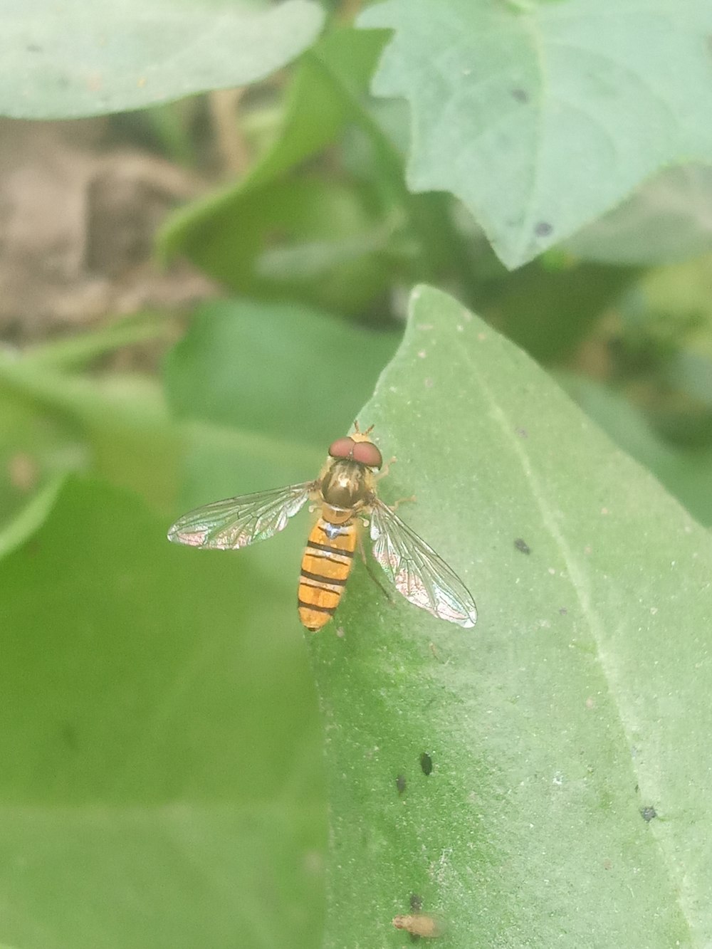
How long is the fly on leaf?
I'd put the fly on leaf at 1.4 cm.
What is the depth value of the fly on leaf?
6.6 cm, roughly.
